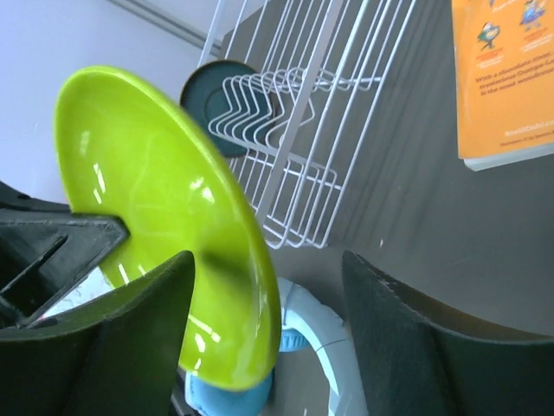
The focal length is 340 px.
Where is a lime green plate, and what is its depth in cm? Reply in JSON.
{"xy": [137, 162], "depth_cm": 16.5}
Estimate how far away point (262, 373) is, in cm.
14.1
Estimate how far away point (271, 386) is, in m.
0.383
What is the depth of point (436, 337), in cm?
6.4
